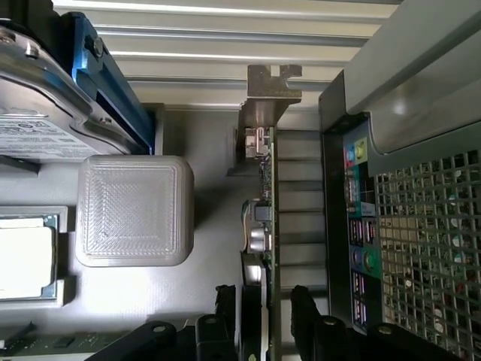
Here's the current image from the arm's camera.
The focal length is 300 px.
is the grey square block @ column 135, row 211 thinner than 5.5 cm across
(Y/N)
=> Y
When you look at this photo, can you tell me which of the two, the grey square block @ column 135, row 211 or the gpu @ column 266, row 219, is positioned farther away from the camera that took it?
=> The gpu is farther.
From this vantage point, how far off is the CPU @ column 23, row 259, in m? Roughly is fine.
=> It's about 0.19 m away.
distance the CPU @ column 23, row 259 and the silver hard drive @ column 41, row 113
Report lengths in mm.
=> Around 128 mm, point to point.
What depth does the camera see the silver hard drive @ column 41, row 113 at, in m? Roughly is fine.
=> Somewhere near 0.11 m.
